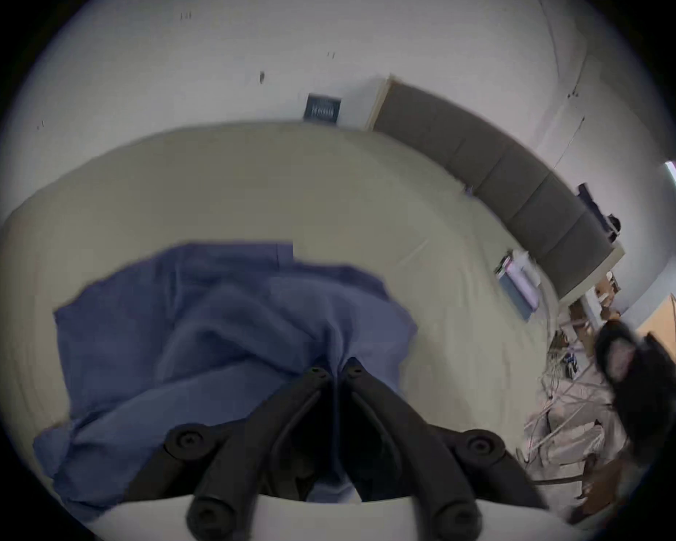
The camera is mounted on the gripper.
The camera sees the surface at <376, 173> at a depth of four hundred fifty-five millimetres.
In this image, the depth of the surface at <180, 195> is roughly two hundred thirty-seven millimetres.
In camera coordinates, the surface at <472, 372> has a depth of two hundred nine millimetres.
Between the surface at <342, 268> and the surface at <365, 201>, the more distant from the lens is the surface at <365, 201>.
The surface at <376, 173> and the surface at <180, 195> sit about four hundred eleven millimetres from each other.
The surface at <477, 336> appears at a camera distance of two hundred forty-eight millimetres.
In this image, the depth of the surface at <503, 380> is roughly two hundred thirteen millimetres.
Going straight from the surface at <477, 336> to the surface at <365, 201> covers two hundred eighty-eight millimetres.
